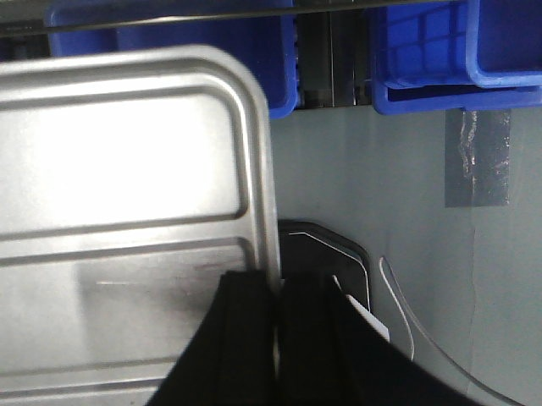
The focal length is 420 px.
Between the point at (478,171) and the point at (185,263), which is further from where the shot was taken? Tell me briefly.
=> The point at (478,171) is further.
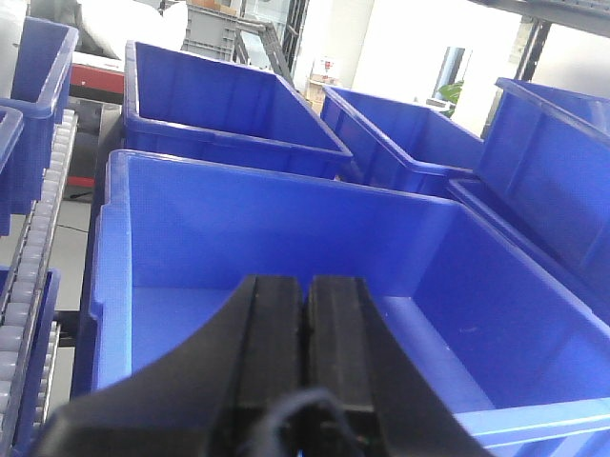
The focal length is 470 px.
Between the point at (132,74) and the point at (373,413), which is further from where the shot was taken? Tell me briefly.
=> The point at (132,74) is further.
